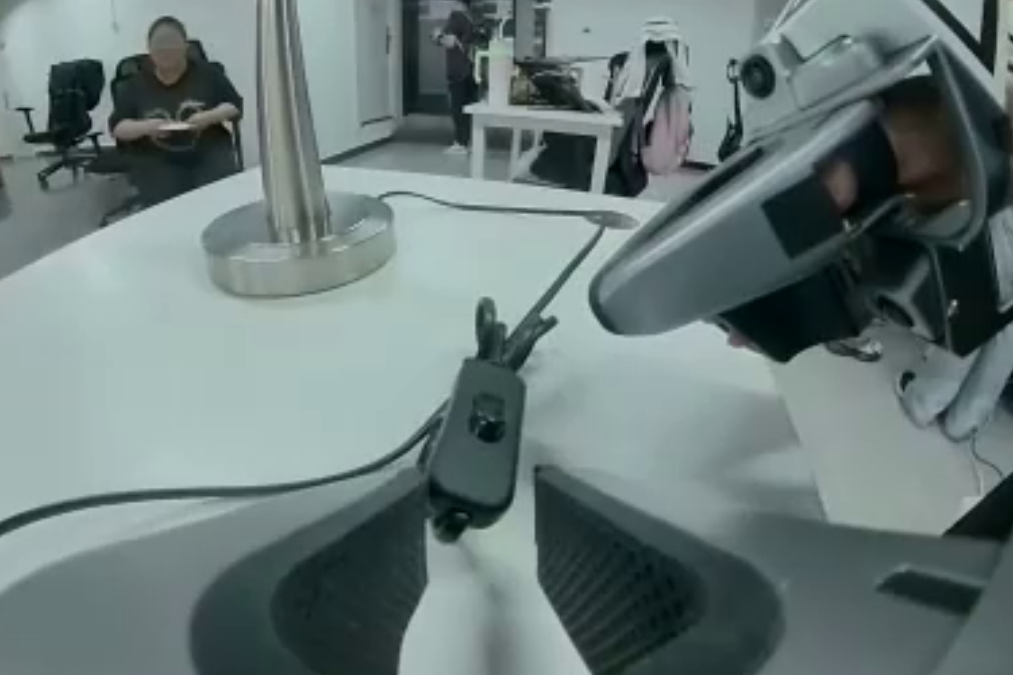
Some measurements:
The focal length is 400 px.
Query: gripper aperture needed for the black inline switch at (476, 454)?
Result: It measures about 1.0 inches.
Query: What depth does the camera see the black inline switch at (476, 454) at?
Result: Its depth is about 4.5 inches.
